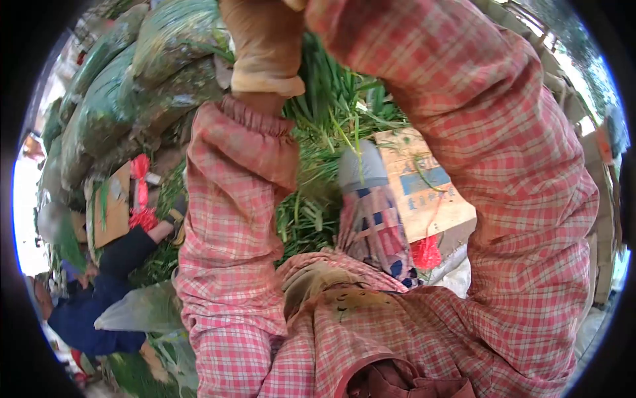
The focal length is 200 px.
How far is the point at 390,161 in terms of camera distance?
1.773 feet

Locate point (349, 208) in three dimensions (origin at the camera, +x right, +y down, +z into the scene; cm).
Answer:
(5.1, 1.8, 42.8)

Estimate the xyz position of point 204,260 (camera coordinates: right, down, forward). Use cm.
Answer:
(-10.3, 5.2, 14.7)

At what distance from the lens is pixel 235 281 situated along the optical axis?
0.481ft

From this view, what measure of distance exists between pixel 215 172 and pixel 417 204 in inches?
20.55

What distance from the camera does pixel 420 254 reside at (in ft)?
1.892

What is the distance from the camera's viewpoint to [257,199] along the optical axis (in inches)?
5.64

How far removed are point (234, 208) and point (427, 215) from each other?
0.517 metres

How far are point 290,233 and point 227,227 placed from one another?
443mm

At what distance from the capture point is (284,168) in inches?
5.50

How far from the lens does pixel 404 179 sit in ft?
1.762

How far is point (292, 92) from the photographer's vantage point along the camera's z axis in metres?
0.114

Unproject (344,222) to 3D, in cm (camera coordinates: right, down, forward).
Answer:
(4.2, 5.0, 45.1)

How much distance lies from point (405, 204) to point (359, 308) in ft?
1.210

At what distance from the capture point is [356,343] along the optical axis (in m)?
0.144

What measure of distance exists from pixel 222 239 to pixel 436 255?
0.629m

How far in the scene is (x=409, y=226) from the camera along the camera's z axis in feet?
1.666
